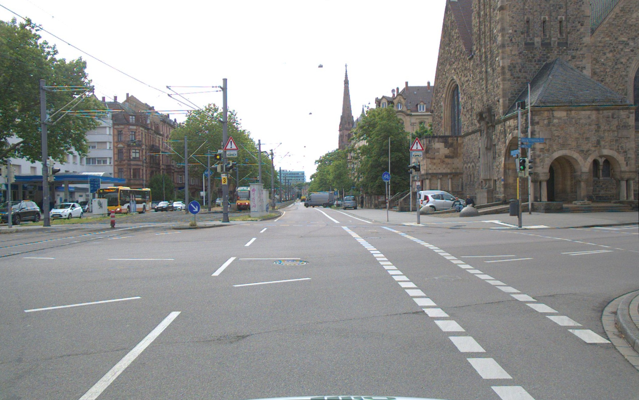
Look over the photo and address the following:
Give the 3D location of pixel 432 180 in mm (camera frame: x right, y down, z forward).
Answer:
(10429, -1507, 52150)

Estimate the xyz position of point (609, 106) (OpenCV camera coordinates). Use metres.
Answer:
(19.21, -5.78, 36.25)

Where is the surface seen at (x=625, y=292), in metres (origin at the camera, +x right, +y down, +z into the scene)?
(4.72, 1.43, 8.45)

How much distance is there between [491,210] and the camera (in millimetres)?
35628

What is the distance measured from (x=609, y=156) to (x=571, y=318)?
34646 millimetres

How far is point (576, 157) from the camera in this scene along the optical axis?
119 feet

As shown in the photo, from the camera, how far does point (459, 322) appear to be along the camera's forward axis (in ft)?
20.9

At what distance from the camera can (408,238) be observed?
18.4 meters

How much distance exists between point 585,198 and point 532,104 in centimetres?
1022

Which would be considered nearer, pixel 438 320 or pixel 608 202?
pixel 438 320

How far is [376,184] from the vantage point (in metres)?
65.6

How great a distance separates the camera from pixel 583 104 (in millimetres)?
36409

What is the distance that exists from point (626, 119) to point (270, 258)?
3268 centimetres

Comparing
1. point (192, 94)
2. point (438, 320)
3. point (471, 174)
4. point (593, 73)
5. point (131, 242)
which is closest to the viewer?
point (438, 320)

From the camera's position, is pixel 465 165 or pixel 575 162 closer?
pixel 575 162

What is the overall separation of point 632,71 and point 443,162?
1709 cm

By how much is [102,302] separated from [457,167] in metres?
47.2

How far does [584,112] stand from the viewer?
36264mm

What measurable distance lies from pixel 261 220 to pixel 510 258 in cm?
2118

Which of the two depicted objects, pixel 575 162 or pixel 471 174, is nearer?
pixel 575 162

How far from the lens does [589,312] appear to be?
6.80 metres

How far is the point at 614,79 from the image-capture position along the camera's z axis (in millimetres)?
43646

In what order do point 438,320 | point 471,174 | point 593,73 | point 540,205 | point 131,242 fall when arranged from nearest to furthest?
point 438,320 → point 131,242 → point 540,205 → point 593,73 → point 471,174
